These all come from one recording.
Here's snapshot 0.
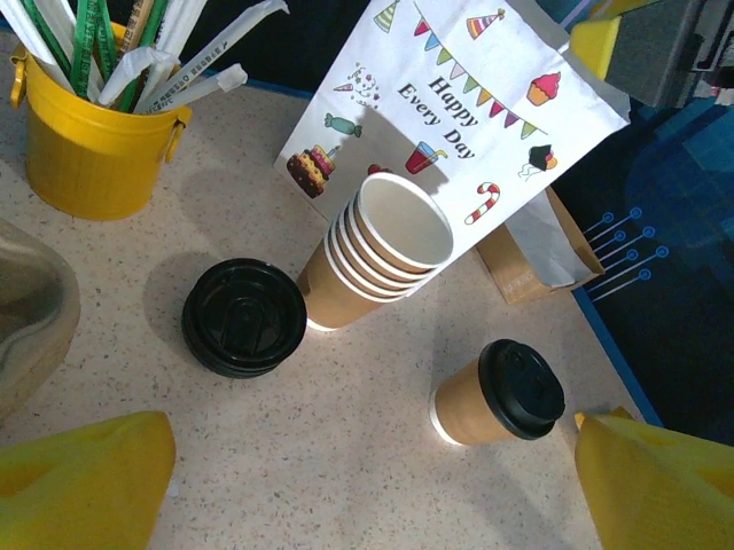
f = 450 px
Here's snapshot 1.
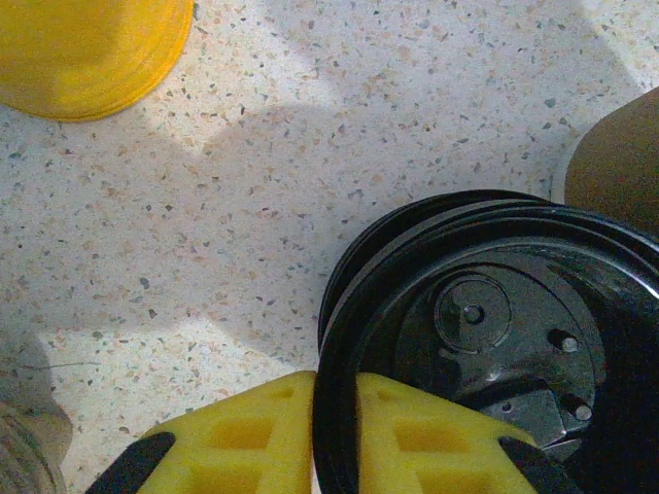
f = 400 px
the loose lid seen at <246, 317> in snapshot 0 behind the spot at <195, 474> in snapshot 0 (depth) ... 5 centimetres
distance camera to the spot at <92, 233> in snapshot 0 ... 35 centimetres
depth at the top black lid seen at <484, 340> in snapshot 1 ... 10 centimetres
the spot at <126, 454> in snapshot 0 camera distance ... 8 centimetres
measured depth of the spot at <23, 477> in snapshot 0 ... 7 centimetres
